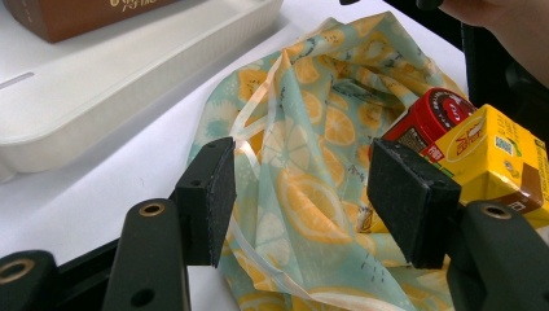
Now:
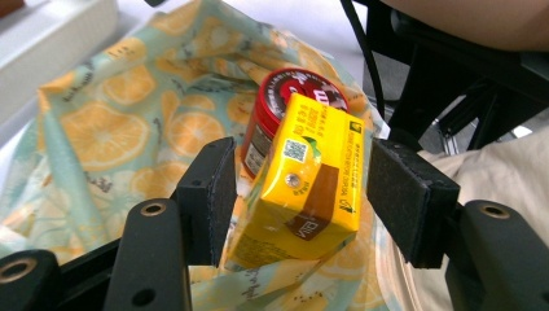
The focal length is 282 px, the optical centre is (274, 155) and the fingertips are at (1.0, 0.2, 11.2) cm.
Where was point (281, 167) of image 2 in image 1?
[497, 153]
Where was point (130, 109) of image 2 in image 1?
[305, 87]
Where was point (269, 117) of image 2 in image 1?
[435, 123]
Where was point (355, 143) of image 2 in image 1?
[543, 156]
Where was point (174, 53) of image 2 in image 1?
[339, 53]
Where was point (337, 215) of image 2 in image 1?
[544, 204]
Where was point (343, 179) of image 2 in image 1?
[542, 179]
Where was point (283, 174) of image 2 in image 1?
[500, 159]
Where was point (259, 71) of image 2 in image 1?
[400, 87]
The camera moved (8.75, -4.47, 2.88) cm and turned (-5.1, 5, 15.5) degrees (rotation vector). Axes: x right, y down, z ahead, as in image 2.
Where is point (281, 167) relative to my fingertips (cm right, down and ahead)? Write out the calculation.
Match in image 1: (497, 153)
Lens distortion: small
With the camera's turn undone = (497, 153) rotated by (5.1, -5, -15.5) degrees = (451, 75)
Shift in x = 451 - 281 = 170 px
Pixels from centre = 451 - 274 = 177 px
Depth = (focal length · move right - pixels from centre · move ahead) / shift = (282 · 8.75 - 177 · 2.88) / 170 = (2467.5 - 509.76) / 170 = 1957.74 / 170 = 11.5 cm
Right of the camera = (x - centre x) · depth / focal length = (281 - 274) · 11.5 / 282 = 0.3 cm
Down from the camera = (y - centre y) · depth / focal length = (167 - 155) · 11.5 / 282 = 0.5 cm
Offset = (right, down, depth) - fingertips = (0.3, 0.5, 11.5) - (1.0, 0.2, 11.2) = (-0.7, 0.3, 0.3) cm
Between the fingers? yes
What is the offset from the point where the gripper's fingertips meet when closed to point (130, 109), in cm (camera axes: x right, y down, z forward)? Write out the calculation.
Match in image 1: (305, 87)
Lens distortion: small
With the camera's turn undone = (305, 87) rotated by (5.1, -5, -15.5) degrees = (258, 58)
Shift in x = 258 - 130 = 128 px
Pixels from centre = 258 - 274 = -16 px
Depth = (focal length · move right - pixels from centre · move ahead) / shift = (282 · 8.75 - (-16) · 2.88) / 128 = (2467.5 - (-46.08)) / 128 = 2513.58 / 128 = 19.6 cm
Right of the camera = (x - centre x) · depth / focal length = (130 - 274) · 19.6 / 282 = -10.0 cm
Down from the camera = (y - centre y) · depth / focal length = (109 - 155) · 19.6 / 282 = -3.2 cm
Offset = (right, down, depth) - fingertips = (-10.0, -3.2, 19.6) - (1.0, 0.2, 11.2) = (-11.0, -3.4, 8.4) cm
Between the fingers? no
